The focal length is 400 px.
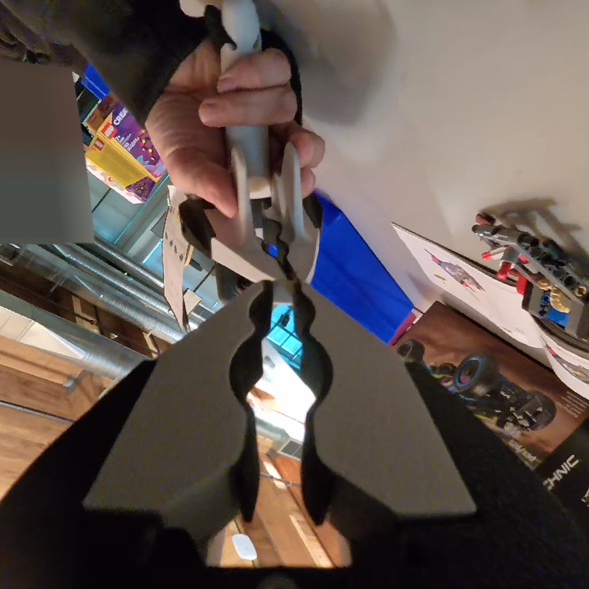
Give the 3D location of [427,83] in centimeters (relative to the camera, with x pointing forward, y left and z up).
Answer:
(17.9, -5.6, 8.7)

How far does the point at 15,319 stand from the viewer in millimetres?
3316

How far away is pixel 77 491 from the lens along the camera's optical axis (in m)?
0.063

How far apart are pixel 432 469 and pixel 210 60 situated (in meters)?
0.241

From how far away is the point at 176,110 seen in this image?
238mm

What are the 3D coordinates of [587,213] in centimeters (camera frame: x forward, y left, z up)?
(17.0, -11.9, 3.1)

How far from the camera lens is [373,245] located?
51.4 centimetres

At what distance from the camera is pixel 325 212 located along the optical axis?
0.494 metres

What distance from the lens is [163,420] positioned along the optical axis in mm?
77

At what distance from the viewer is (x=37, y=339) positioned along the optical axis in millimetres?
3476

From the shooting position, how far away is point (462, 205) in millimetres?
245

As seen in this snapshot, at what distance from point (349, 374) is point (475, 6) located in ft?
0.397

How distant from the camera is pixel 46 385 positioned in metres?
4.155

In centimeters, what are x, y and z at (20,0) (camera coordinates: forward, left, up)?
(21.6, 14.2, 14.9)
